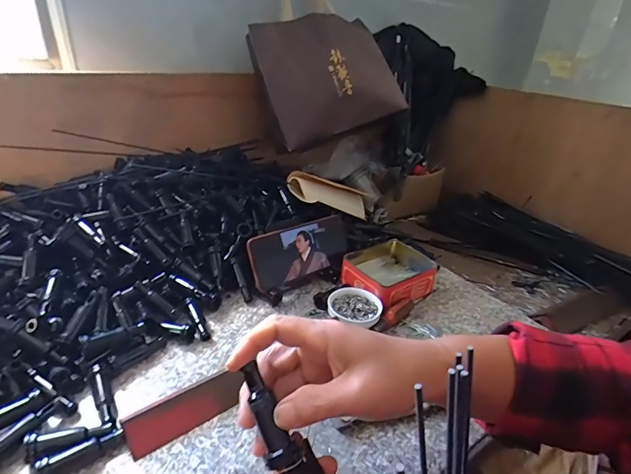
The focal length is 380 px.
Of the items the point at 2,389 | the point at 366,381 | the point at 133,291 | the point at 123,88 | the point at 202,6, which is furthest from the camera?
the point at 202,6

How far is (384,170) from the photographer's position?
864 millimetres

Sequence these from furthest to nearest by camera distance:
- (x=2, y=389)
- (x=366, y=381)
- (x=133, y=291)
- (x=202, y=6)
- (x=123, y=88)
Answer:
(x=202, y=6)
(x=123, y=88)
(x=133, y=291)
(x=2, y=389)
(x=366, y=381)

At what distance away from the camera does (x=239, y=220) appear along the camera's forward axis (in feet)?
2.021

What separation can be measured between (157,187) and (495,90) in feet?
2.405

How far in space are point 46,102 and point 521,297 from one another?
81.3cm

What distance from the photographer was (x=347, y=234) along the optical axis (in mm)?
656

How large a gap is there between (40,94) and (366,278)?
0.532 metres

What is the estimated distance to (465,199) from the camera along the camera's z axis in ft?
2.765

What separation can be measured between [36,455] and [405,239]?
24.84 inches

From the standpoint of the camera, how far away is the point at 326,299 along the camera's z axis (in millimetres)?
536

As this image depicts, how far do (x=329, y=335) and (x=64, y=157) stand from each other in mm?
565

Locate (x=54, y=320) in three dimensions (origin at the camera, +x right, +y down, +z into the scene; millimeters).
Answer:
(-288, 92, 420)

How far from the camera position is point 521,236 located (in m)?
0.773

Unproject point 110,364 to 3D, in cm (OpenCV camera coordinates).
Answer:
(-22.0, 13.6, 40.9)

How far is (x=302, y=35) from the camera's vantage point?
2.190 feet

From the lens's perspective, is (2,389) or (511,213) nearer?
(2,389)

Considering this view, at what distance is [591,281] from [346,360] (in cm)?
64.9

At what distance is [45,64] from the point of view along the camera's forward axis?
61.9 cm

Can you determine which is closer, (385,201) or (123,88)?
(123,88)

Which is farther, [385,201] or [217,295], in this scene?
[385,201]

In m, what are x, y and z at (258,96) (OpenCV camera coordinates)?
(-0.105, -0.259, 0.704)

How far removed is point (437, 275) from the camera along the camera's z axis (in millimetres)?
655
